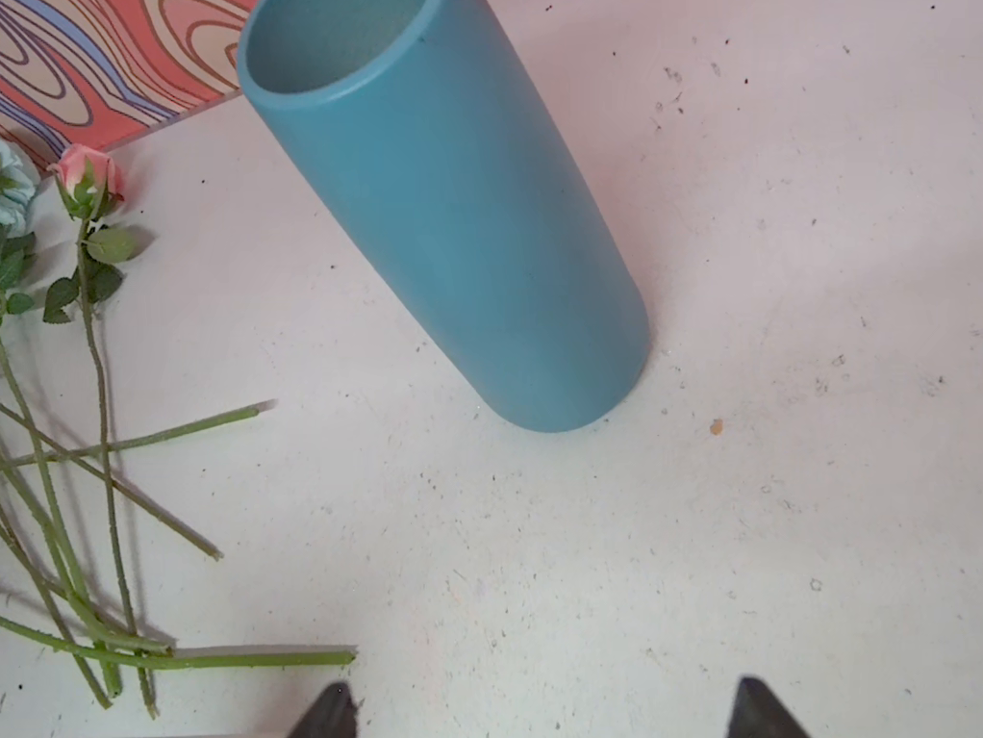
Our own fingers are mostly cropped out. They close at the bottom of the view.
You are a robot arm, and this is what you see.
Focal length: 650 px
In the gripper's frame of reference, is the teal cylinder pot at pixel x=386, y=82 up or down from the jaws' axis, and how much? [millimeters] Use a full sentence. In the tool frame, the vertical correction needed to align with the teal cylinder pot at pixel x=386, y=82 is 71 millimeters up.
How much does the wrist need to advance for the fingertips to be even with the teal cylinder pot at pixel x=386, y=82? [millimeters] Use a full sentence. In the gripper's forward direction, the gap from the tips to the teal cylinder pot at pixel x=386, y=82 measures 117 millimeters.
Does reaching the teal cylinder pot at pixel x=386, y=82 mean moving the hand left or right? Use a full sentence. Measured against the claw, the teal cylinder pot at pixel x=386, y=82 lies left.
